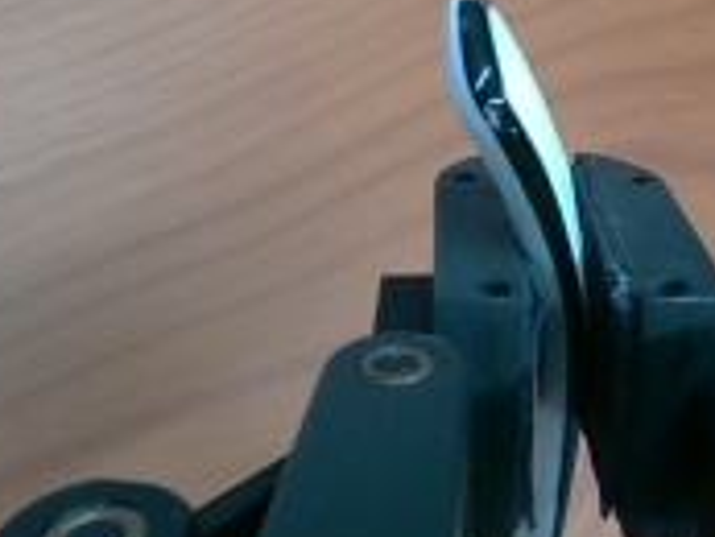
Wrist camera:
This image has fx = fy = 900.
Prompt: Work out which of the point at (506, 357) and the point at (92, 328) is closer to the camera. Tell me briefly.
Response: the point at (506, 357)

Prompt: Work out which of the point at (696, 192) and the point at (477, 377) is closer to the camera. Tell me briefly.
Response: the point at (477, 377)

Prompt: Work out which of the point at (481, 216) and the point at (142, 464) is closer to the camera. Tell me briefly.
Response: the point at (481, 216)

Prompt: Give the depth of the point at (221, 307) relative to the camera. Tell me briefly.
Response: About 15.4 cm from the camera.

